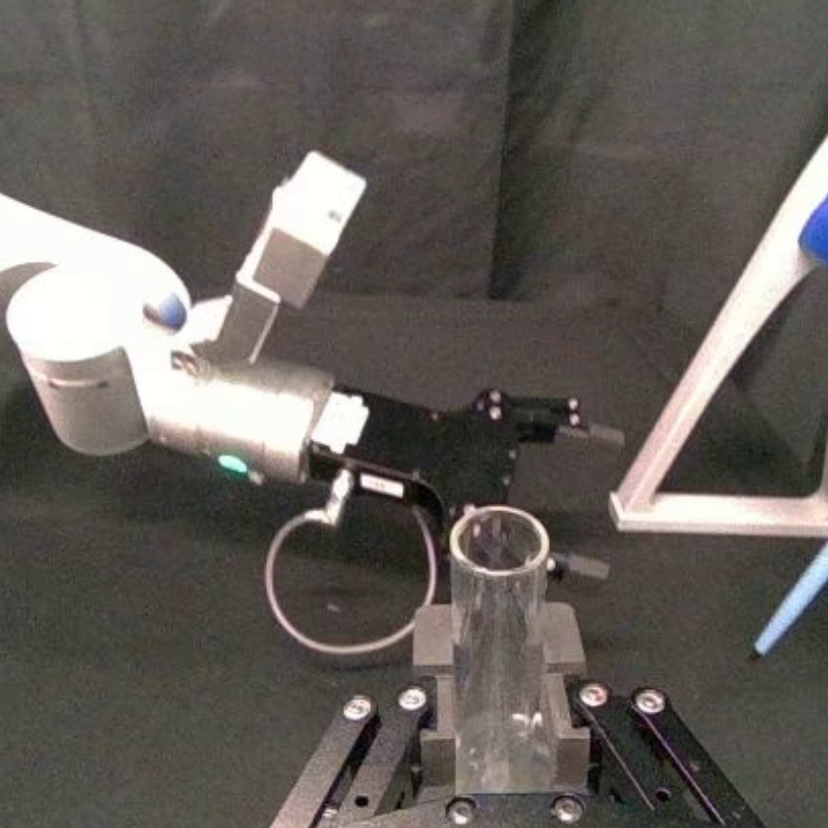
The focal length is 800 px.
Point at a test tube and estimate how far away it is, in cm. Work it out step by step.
Location: (505, 753)
Edge pixels: (454, 651), (542, 649)
Size in the image = √((542 - 454)² + (651 - 649)²) = 88 px
Real size ≈ 1.5 cm
Depth = focal length × real size / size in the image = 800 × 1.5 / 88 = 13.6 cm
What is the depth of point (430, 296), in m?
0.83
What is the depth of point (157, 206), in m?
0.77
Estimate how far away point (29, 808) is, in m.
0.33
